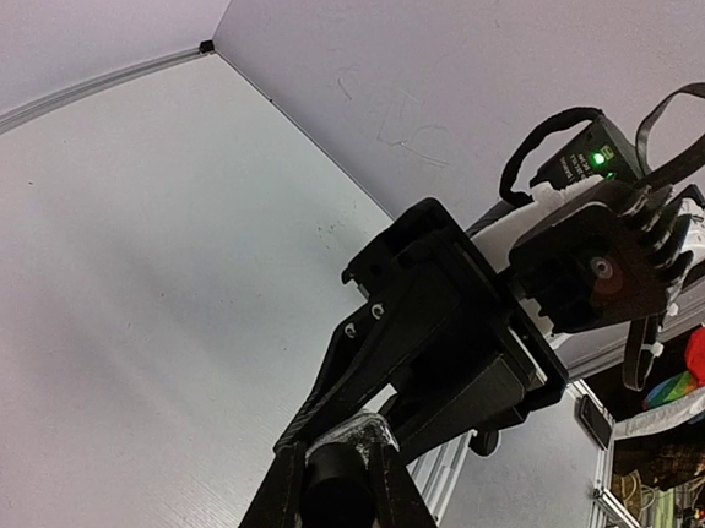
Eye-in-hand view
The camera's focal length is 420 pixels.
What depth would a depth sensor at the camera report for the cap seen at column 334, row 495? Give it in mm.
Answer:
72
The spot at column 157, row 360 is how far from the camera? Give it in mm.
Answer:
417
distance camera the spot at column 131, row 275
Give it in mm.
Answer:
445
